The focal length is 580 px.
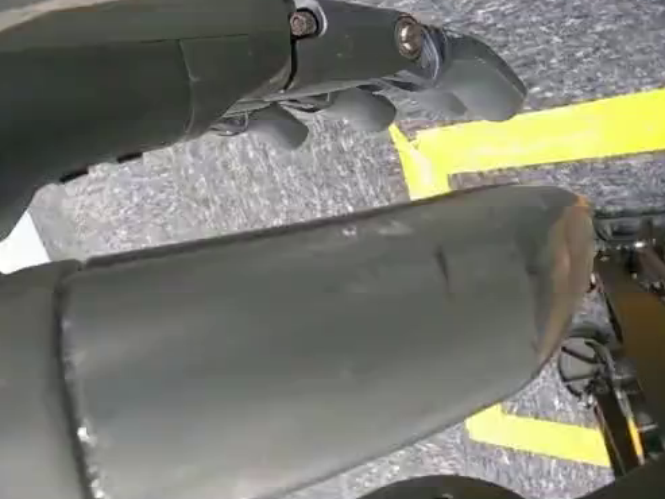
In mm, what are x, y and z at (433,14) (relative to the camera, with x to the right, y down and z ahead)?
(102, -237, 581)

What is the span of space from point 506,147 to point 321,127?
0.25 m

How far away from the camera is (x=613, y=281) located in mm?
465

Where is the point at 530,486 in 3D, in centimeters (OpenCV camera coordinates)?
(26.8, 32.0, 75.7)

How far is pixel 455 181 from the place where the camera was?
636mm

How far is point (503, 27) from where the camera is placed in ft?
1.78

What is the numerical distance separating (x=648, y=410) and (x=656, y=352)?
0.05 meters

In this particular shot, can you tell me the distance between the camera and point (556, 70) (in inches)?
20.71

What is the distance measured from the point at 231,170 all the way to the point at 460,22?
0.43m

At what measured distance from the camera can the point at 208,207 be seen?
938 mm

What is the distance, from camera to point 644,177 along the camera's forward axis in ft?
1.68

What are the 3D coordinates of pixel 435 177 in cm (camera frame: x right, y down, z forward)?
(11.7, -8.1, 65.2)

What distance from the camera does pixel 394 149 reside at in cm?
68.6

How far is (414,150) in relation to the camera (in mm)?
658

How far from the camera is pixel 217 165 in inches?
34.93
